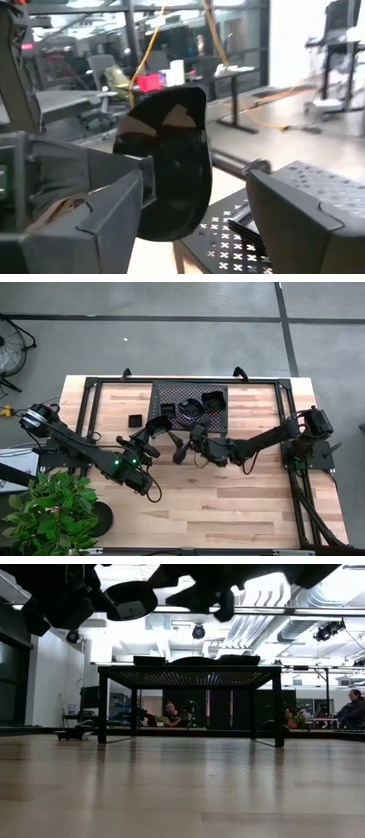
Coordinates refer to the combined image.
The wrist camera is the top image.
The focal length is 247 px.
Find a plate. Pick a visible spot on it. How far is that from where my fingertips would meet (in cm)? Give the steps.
Where the fingertips would meet: pixel (198, 178), depth ≈ 10.9 cm
Plate: pixel (169, 161), depth ≈ 15.3 cm
Ahead = object depth − fingertip depth = 15.3 − 10.9 = 4.4 cm
Right of the fingertips ≈ -1.4 cm
Down from the fingertips ≈ -0.3 cm
Distance = √(ahead² + right² + down²) = √(4.4² + (-1.4)² + (-0.3)²) = 4.6 cm
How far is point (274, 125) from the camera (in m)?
3.291
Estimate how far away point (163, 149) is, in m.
0.157
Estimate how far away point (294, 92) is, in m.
4.513
